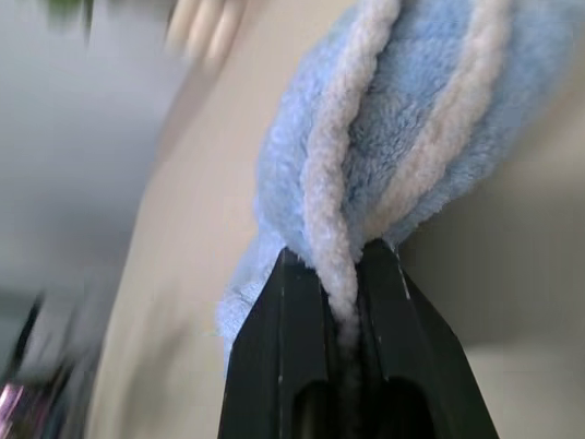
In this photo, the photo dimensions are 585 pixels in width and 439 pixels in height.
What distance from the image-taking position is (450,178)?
0.08 meters

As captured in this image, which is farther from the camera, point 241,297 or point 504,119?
point 241,297

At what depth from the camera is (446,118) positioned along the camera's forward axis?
0.231ft

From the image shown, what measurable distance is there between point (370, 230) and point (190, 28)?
0.56 metres

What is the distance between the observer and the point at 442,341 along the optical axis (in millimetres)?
63

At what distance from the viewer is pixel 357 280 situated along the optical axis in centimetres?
6.9

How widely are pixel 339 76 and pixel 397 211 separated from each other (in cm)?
2.4

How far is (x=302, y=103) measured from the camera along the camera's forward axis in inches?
3.10

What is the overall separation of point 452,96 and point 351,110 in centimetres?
1.7

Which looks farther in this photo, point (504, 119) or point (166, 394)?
point (166, 394)

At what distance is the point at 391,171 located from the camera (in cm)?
7.2

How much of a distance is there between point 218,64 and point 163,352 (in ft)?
1.21

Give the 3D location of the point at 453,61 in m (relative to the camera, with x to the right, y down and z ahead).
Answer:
(0.026, -0.026, 0.070)

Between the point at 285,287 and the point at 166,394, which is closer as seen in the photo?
the point at 285,287

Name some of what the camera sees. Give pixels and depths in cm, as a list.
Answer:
- whitish hem (332, 225): 6.7 cm

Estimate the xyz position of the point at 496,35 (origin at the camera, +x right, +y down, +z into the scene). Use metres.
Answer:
(0.033, -0.029, 0.069)

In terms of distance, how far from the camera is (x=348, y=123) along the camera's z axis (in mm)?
70

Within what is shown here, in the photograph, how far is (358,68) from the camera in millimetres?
70
